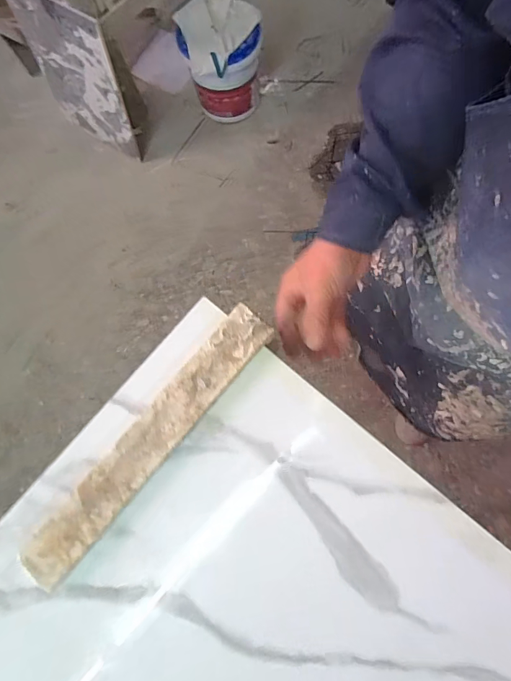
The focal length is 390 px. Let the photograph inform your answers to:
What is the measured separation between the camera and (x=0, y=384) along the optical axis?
50.75 inches

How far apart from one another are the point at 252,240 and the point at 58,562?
114.5cm

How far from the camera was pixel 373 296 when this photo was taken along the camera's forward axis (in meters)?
0.648

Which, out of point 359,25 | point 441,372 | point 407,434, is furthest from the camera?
point 359,25

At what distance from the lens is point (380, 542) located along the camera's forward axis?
1.079 ft

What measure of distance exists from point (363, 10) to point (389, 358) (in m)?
1.556

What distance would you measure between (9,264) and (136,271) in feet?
1.442

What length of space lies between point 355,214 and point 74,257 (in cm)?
123.2

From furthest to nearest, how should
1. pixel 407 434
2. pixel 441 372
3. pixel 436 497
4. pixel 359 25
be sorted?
pixel 359 25 > pixel 407 434 > pixel 441 372 > pixel 436 497

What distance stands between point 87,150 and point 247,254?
72.6cm

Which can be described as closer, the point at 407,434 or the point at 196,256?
the point at 407,434

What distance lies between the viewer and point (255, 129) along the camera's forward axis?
142.2 centimetres

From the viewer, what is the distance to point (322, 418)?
0.350m

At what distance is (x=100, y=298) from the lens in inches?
52.02

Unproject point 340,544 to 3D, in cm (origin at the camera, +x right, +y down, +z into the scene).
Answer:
(7.3, 17.4, 33.3)

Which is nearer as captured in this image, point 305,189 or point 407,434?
point 407,434

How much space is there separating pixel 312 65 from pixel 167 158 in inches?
26.73

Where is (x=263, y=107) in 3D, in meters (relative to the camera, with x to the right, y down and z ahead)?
(0.032, -0.887, 1.430)

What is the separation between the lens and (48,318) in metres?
1.331

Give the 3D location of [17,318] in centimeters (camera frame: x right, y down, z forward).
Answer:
(-79.1, -7.8, 133.3)

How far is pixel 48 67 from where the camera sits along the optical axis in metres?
1.226

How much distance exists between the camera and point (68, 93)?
51.20 inches

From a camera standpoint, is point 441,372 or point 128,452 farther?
point 441,372
